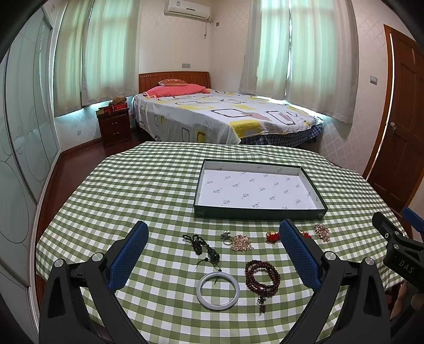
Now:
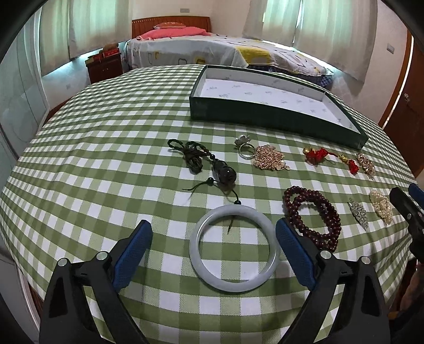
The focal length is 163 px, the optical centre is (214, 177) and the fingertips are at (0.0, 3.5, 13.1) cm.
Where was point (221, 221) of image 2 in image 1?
[211, 279]
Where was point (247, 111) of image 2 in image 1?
[231, 212]
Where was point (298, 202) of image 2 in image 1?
[254, 268]
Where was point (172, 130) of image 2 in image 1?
[184, 225]
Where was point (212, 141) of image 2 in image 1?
[208, 234]
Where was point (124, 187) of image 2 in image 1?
[160, 260]
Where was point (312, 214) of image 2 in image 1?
[263, 274]
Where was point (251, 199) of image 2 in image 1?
[227, 268]
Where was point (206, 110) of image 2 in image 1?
[204, 211]
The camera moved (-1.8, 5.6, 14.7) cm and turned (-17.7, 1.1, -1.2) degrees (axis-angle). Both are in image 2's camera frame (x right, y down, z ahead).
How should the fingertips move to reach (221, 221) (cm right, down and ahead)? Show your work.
Match in image 1: (211, 279)
Lens distortion: noticeable, but triangulation still works here
Corrected for the turn = (211, 279) rotated by (17.7, -1.1, 1.2) degrees = (207, 219)
Shift in x = 207 − 221 = -14 px
Pixels from centre = 207 − 214 = -7 px
Depth = (focal length × move right − pixels from centre × move ahead) ÷ shift = (163 × (-1.8) − (-7) × 14.7) ÷ (-14) = (-293.4 − (-102.9)) ÷ (-14) = -190.5 ÷ (-14) = 13.6 cm
Right of the camera ≈ 0.7 cm
Down from the camera ≈ 3.8 cm
Offset = (right, down, depth) − fingertips = (0.7, 3.8, 13.6) − (0.0, 3.5, 13.1) = (0.7, 0.3, 0.5) cm
Would the fingertips close on that exact spot? yes
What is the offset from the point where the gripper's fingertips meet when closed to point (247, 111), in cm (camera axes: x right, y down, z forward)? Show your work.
Match in image 1: (231, 212)
Lens distortion: too large to triangulate
Estimated depth ≈ 20.1 cm
Right of the camera ≈ 4.4 cm
Down from the camera ≈ -8.8 cm
Offset = (right, down, depth) − fingertips = (4.4, -8.8, 20.1) − (0.0, 3.5, 13.1) = (4.4, -12.3, 7.0) cm
Would the fingertips close on that exact spot? no
